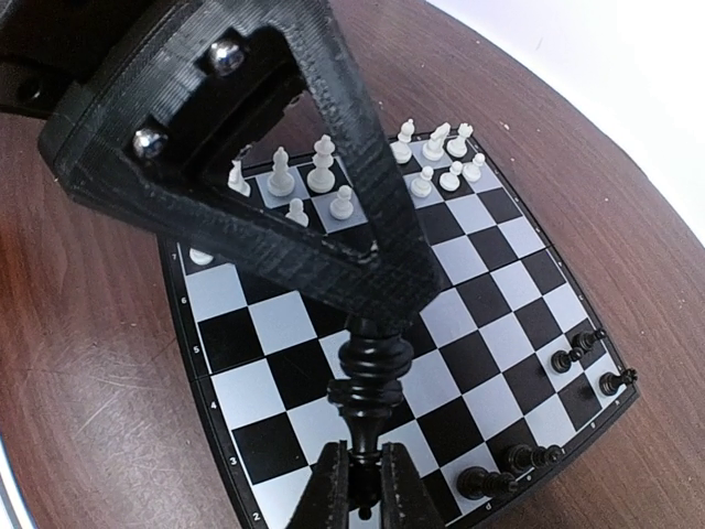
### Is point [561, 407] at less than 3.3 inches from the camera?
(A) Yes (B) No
(B) No

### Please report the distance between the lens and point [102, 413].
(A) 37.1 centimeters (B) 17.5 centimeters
(B) 17.5 centimeters

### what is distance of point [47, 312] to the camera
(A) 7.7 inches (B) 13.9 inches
(A) 7.7 inches

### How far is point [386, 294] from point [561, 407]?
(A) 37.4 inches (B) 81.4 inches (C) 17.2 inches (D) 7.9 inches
(D) 7.9 inches

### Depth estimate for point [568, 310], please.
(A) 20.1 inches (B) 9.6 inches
(B) 9.6 inches

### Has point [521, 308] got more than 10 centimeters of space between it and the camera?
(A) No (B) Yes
(B) Yes

